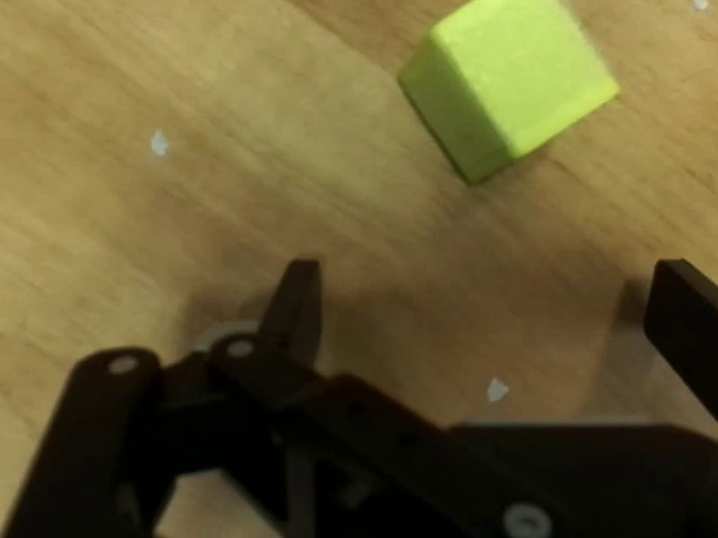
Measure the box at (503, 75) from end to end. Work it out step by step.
Actual span ≈ 4.3 cm
Edges: (426, 126), (579, 25)
Span in pixels = sqrt((579 - 426)^2 + (126 - 25)^2) = 183 px
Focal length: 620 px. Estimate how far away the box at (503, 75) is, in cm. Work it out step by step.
Depth = focal length * actual span / span in pixels = 620 * 4.3 / 183 = 14.6 cm
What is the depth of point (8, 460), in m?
0.156
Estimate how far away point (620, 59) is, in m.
0.168
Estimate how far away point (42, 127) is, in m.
0.158
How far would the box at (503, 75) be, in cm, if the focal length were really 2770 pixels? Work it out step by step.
Depth = focal length * actual span / span in pixels = 2770 * 4.3 / 183 = 65.1 cm
